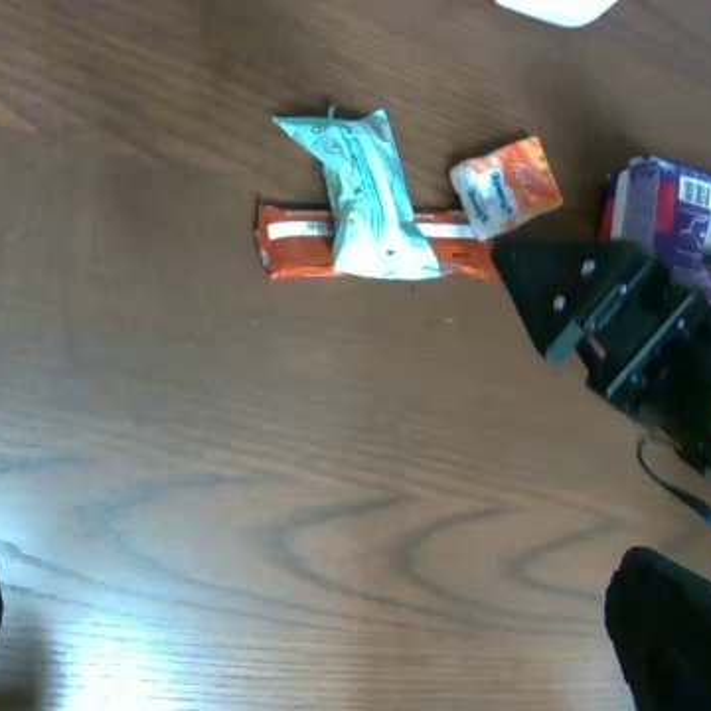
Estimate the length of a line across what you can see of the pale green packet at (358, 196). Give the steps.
Actual size ≈ 10.5 cm
Edges: (330, 117), (388, 279)
Size in the image = √((388 − 330)² + (279 − 117)²) = 172 px
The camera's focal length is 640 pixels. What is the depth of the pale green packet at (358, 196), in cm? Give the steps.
Depth = focal length × actual size ÷ size in the image = 640 × 10.5 ÷ 172 = 39.1 cm
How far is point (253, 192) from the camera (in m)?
0.41
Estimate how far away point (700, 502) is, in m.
0.54
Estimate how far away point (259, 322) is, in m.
0.42
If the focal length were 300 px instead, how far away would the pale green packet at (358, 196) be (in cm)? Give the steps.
Depth = focal length × actual size ÷ size in the image = 300 × 10.5 ÷ 172 = 18.3 cm
